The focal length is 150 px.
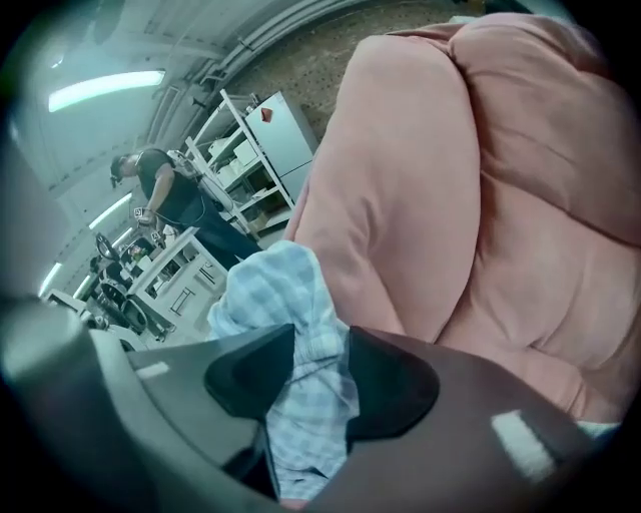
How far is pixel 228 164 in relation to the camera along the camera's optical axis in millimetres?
1739

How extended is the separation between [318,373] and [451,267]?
5.54 inches

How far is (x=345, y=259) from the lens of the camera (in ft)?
0.364

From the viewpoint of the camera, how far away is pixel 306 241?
12.3cm

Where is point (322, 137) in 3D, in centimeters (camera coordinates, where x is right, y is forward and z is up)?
(-3.7, 182.2, 156.5)

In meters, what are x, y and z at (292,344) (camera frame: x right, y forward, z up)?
(-0.022, 0.094, -0.065)

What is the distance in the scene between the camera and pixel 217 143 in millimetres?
1521

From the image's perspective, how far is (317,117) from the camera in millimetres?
1647

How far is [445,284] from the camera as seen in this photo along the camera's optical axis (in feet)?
0.375

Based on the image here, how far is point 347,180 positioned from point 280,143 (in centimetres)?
183.3

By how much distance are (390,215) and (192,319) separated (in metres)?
2.398

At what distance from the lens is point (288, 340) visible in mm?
89

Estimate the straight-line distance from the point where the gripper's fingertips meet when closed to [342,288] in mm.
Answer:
32

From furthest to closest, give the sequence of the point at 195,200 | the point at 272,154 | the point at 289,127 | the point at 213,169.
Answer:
1. the point at 213,169
2. the point at 272,154
3. the point at 289,127
4. the point at 195,200

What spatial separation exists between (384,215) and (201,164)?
2.669m

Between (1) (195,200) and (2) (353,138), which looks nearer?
(2) (353,138)

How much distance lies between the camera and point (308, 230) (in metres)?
0.120

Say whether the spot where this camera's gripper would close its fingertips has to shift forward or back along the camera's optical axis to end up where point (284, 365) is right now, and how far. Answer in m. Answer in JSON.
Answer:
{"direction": "back", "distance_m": 0.022}

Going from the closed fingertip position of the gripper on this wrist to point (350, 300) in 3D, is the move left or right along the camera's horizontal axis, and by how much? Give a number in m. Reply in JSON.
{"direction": "right", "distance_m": 0.026}

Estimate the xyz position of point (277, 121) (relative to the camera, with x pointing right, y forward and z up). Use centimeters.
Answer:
(-49.9, 129.4, 137.7)

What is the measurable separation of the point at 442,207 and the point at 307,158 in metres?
1.762

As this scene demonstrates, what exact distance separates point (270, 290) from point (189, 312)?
2.520m

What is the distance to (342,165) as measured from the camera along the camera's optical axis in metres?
0.108

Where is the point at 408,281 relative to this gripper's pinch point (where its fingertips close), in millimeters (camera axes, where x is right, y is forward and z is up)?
(77, 9, 27)

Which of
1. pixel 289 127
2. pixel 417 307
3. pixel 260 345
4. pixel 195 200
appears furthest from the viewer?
pixel 289 127

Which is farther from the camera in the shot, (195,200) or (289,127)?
(289,127)

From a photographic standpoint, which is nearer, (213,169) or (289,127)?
(289,127)
